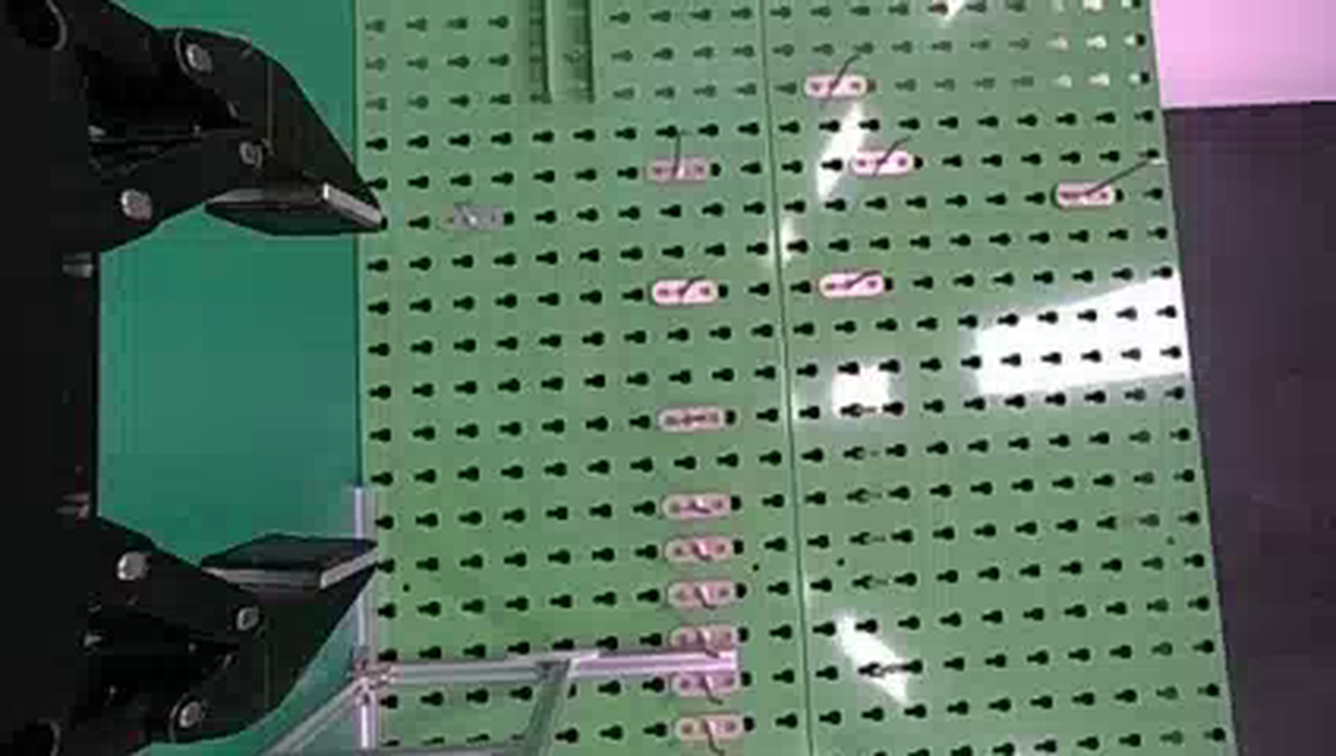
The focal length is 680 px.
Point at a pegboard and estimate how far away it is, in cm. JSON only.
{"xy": [745, 288], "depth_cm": 81.1}
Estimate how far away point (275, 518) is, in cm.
60.2
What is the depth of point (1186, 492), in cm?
81.0
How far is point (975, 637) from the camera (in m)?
0.79
